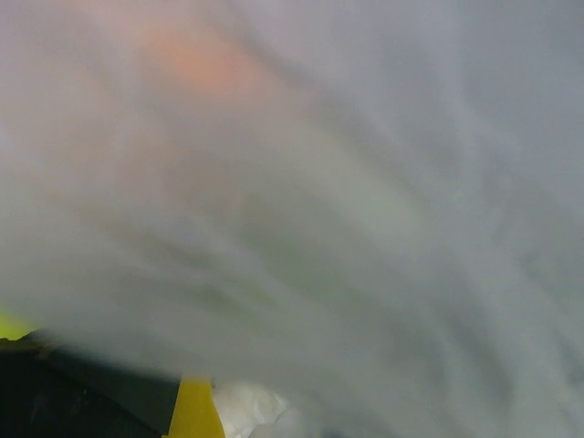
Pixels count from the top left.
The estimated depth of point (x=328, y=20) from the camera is 17.1 cm.
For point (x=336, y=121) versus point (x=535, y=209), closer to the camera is point (x=336, y=121).
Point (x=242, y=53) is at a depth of 15.8 cm.
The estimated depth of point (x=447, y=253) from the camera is 23.9 cm.
